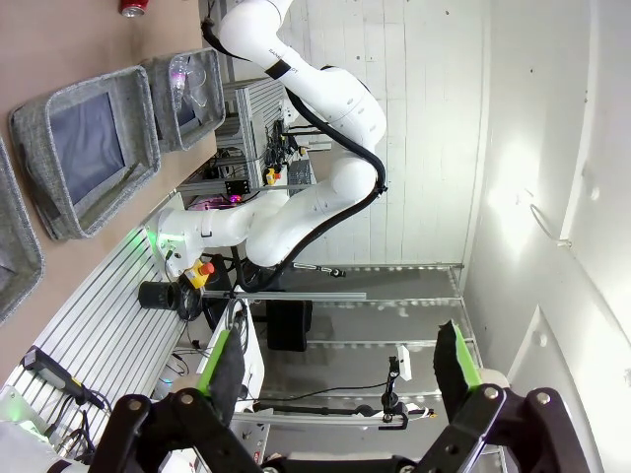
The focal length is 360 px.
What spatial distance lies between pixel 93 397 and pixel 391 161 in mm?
3337

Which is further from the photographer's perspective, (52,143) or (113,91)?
(113,91)

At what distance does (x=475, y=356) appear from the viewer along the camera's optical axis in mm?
3136

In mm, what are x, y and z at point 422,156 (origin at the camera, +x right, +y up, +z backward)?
(1032, 854, -3428)

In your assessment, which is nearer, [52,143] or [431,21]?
[52,143]

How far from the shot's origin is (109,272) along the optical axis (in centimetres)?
77.9

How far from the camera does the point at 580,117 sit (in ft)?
5.116

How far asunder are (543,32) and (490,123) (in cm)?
129.1

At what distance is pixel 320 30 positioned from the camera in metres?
2.966

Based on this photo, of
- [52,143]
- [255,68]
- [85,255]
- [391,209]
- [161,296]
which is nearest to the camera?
[52,143]

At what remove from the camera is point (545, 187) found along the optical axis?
2056mm

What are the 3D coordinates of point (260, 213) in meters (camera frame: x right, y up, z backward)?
(-0.161, 0.077, -0.975)

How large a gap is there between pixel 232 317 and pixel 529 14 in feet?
8.926

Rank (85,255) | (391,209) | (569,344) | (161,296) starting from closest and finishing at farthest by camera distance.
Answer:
(85,255) < (161,296) < (569,344) < (391,209)

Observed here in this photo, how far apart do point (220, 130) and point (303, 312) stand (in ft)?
4.704

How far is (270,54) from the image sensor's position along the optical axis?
55.5 centimetres

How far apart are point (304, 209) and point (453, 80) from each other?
2.893 meters

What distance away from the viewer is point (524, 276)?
2.440m

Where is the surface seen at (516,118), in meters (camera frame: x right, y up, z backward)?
(1.563, 0.975, -2.437)

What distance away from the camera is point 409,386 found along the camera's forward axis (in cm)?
298.4

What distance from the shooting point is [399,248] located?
4.021 meters

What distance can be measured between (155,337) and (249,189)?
4.342 feet

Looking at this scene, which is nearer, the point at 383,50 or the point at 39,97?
the point at 39,97
